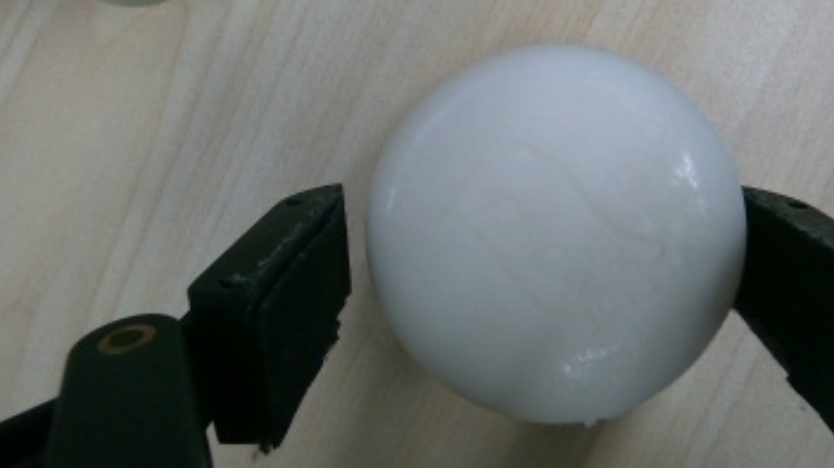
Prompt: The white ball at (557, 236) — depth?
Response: about 3.0 in

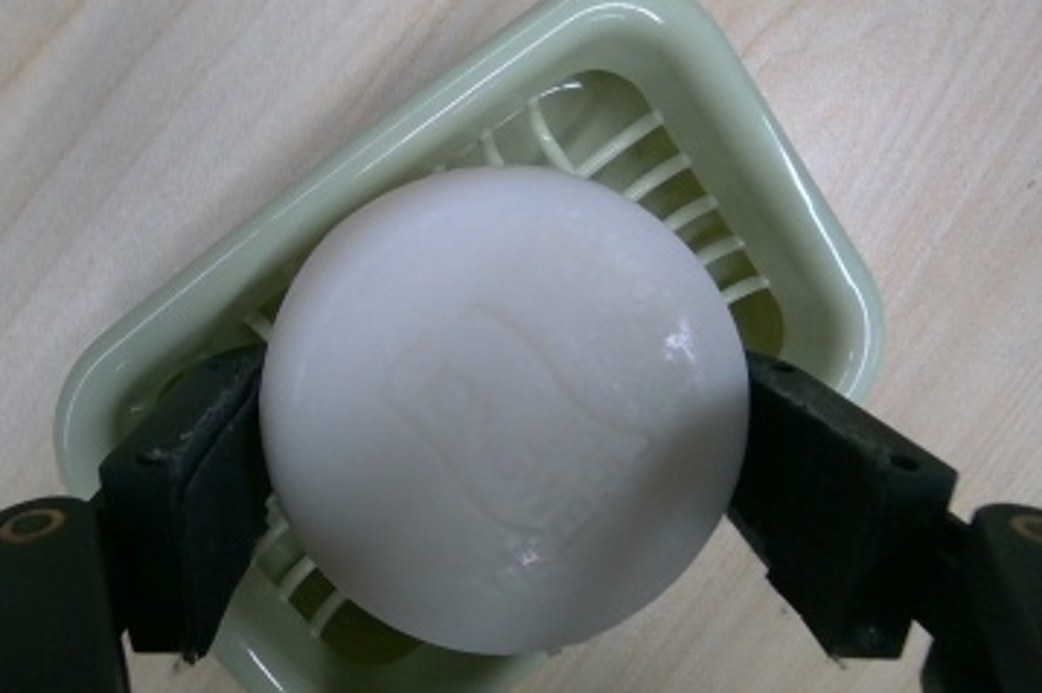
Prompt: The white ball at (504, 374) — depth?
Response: about 2.8 in

